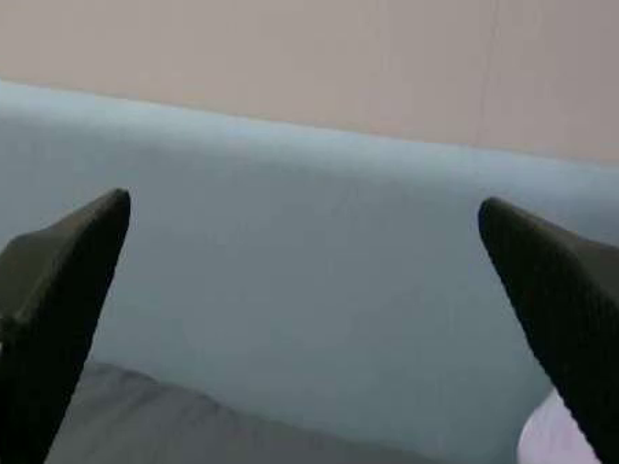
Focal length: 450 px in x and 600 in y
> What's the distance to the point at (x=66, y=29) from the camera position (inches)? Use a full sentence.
Along the camera's viewing axis, the point at (x=66, y=29) is 31.4 in out.
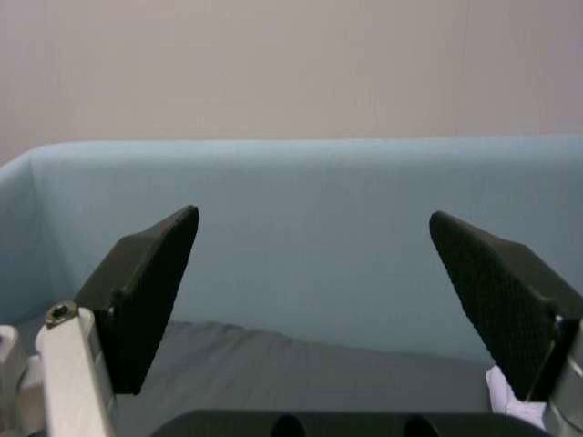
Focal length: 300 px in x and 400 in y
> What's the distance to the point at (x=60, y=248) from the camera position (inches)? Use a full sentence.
Along the camera's viewing axis, the point at (x=60, y=248) is 35.9 in out.
